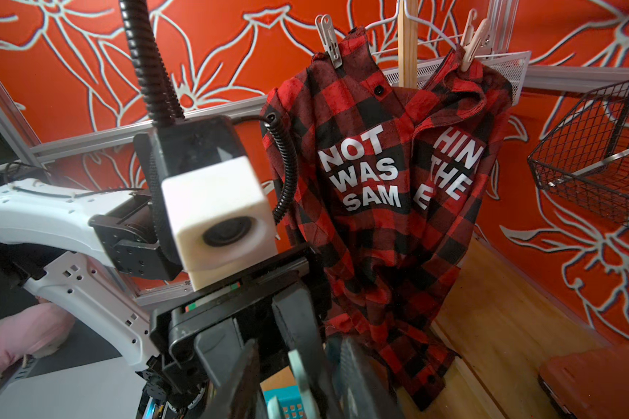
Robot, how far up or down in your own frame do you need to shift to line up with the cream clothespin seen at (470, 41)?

Nudge it 13.5 cm up.

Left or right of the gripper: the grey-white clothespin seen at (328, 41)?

I'd say right.

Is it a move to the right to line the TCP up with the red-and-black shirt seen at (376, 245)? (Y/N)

Y

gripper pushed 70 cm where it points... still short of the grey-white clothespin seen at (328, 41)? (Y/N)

N

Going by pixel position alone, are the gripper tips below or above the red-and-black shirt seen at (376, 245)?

In the image, the gripper tips are below the red-and-black shirt seen at (376, 245).

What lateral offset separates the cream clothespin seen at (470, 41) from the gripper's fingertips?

It comes to 23.3 cm to the right.

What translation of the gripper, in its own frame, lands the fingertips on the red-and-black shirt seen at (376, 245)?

It's 13.1 cm to the right, 16.0 cm down and 31.0 cm forward.

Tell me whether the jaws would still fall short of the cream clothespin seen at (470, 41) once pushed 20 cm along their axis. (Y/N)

Y

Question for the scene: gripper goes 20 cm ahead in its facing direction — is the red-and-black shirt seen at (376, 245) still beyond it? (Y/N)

Y

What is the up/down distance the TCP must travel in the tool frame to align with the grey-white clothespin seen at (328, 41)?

Just 12.9 cm up.

